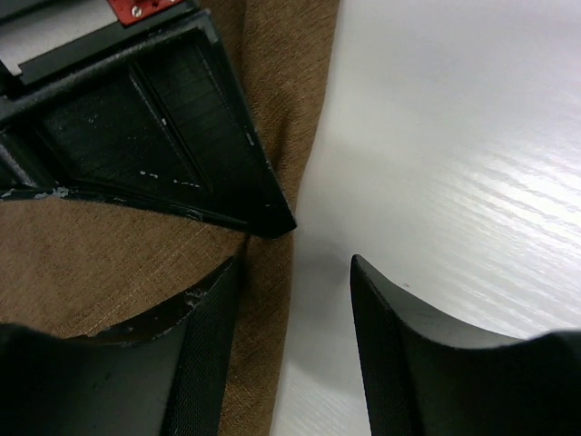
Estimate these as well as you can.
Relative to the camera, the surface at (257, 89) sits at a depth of 6 in.
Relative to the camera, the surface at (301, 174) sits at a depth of 6 in.
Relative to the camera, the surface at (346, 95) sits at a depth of 6 in.
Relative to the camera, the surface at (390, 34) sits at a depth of 6 in.
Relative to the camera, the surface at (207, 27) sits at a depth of 4 in.
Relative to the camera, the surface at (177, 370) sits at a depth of 3 in.
